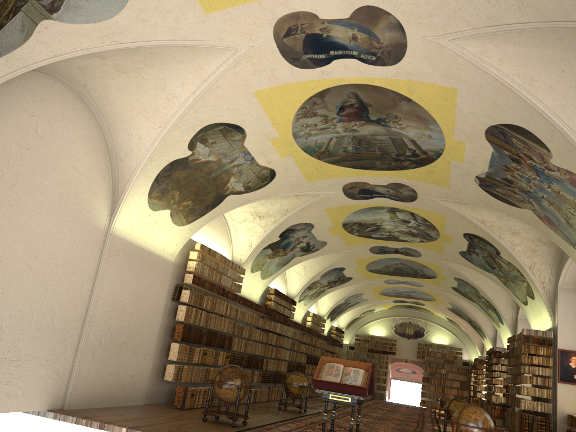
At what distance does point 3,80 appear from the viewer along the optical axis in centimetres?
806

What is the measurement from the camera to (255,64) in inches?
393

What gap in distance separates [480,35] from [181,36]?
5098 mm

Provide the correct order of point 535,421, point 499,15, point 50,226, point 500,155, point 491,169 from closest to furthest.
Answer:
point 499,15
point 50,226
point 500,155
point 491,169
point 535,421

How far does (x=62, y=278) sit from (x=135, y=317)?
116 inches

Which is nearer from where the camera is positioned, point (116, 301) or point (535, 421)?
point (116, 301)

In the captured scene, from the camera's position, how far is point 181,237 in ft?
48.2

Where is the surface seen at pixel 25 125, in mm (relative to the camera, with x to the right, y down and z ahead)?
(-4947, -1886, 9382)

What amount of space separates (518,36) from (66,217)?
361 inches

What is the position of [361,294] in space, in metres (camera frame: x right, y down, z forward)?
(5.00, 4.66, 33.94)

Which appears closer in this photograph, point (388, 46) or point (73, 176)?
point (388, 46)

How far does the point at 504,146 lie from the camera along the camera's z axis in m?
10.7

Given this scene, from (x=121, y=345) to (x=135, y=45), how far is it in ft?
24.3

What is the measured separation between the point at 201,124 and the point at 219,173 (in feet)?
7.60

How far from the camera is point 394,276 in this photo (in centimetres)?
2932

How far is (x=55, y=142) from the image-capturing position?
1013 cm

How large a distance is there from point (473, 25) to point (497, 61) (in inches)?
37.2

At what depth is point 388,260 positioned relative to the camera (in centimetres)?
2550

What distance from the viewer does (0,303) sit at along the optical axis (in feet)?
29.9

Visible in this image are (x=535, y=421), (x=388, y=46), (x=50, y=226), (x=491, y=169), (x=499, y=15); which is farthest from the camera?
(x=535, y=421)

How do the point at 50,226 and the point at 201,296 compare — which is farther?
the point at 201,296

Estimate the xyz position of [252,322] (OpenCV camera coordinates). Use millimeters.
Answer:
(-1425, 3854, 19892)

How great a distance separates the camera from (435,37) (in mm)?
8436
